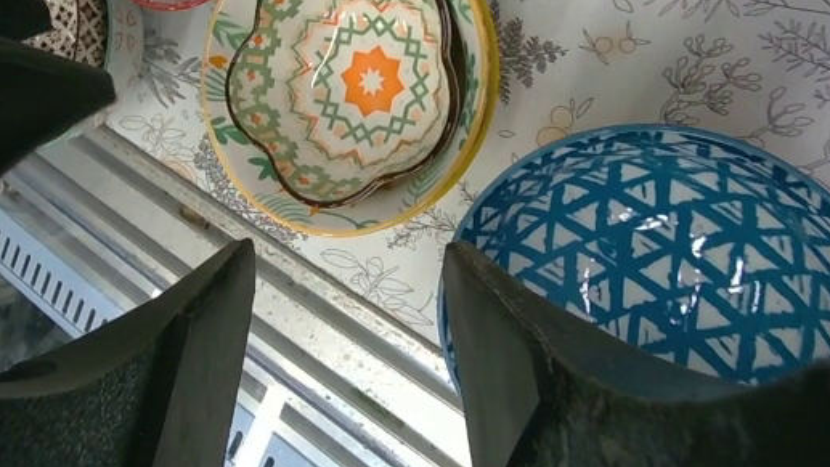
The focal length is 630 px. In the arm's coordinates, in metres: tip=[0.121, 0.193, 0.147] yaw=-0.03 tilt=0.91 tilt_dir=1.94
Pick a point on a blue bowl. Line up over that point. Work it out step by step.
Blue bowl: pixel (683, 239)
Spot straight below the gripper: (446, 190)
Gap right in the image ≈ 0.072 m
Gap up in the image ≈ -0.015 m
Image right, in the arm's axes = (cos(yaw), sin(yaw)) = (cos(-0.03), sin(-0.03)) = (1.000, -0.030)
Image up, in the arm's axes = (-sin(yaw), cos(yaw)) = (0.030, 1.000)
Move = gap right × image right + gap up × image up = 0.072 × (1.000, -0.030) + (-0.015) × (0.030, 1.000) = (0.072, -0.017) m
New position = tip + move = (0.121, 0.193) + (0.072, -0.017) = (0.193, 0.176) m
Distance to move = √(0.072² + (-0.017)²) = 0.074 m
Lined up already (within 0.02 m)? 0.074 ≥ 0.02, so no
